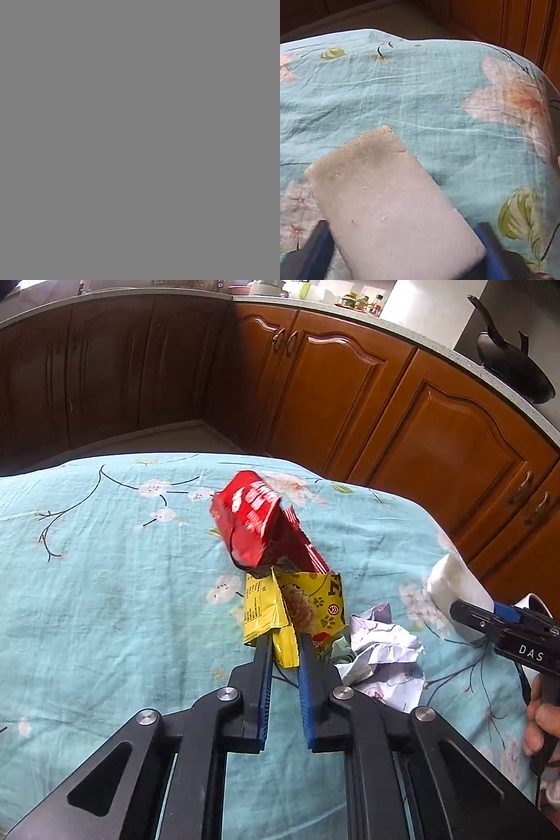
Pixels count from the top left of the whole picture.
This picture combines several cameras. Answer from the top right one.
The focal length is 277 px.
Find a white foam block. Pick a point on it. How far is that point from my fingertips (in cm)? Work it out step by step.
Where the fingertips would meet: at (404, 229), depth ~ 12.9 cm
White foam block: at (391, 219), depth ~ 10.6 cm
Forward = object depth - fingertip depth = 10.6 - 12.9 = -2.3 cm
Right of the fingertips ~ -0.5 cm
Down from the fingertips ~ -1.1 cm
Straight-line distance = sqrt(forward**2 + right**2 + down**2) = sqrt((-2.3)**2 + (-0.5)**2 + (-1.1)**2) = 2.6 cm
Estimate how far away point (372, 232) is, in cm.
10.4
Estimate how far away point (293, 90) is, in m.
0.21
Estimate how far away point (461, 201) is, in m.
0.14
